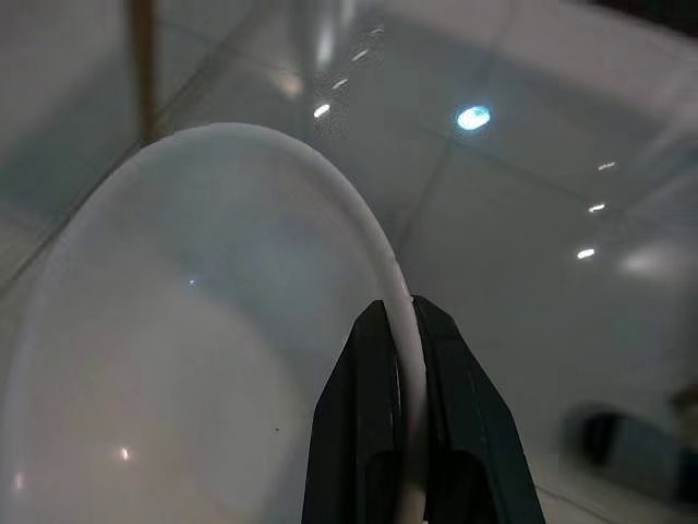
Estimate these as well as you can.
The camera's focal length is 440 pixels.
Tell me the distance between the camera and pixel x=154, y=95.
Roughly 0.768 m from the viewpoint.

Order pixel x=676, y=385 and pixel x=124, y=472 by distance to the camera: which is closest?
Pretty sure it's pixel x=124, y=472.

Between pixel x=124, y=472 and pixel x=653, y=423, how far is it?
It comes to 1.012 m.

